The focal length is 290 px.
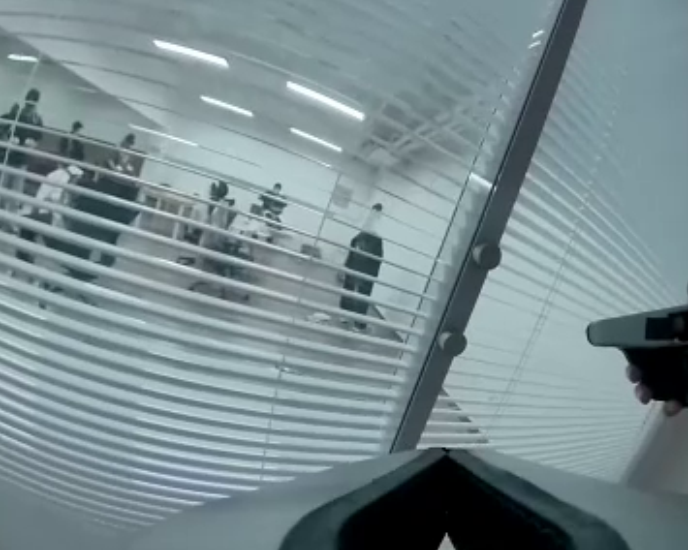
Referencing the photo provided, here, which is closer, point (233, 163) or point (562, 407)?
point (233, 163)

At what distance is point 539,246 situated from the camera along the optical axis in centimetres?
36.5

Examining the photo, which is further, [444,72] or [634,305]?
[634,305]

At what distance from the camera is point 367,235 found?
12.66 inches

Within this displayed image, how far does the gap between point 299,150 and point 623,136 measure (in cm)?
56.3

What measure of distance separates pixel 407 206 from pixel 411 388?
0.233 meters

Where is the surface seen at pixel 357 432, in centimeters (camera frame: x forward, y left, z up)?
(35.8, -0.9, -20.7)

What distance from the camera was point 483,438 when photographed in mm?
409

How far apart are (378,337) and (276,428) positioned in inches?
6.66

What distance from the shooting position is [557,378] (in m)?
0.423

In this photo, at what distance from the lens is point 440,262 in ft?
1.099

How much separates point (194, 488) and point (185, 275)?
27.0 centimetres

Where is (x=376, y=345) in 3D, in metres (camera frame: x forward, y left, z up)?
(0.344, -0.037, -0.084)

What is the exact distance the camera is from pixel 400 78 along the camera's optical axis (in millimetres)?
294

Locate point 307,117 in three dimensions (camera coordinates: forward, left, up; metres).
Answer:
(0.290, 0.043, 0.157)

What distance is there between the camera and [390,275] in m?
0.332

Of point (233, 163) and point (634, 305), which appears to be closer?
point (233, 163)

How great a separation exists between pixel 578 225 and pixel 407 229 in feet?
1.008

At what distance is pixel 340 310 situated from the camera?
1.085 feet

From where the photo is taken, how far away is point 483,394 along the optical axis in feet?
1.282

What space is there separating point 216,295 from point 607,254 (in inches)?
24.29
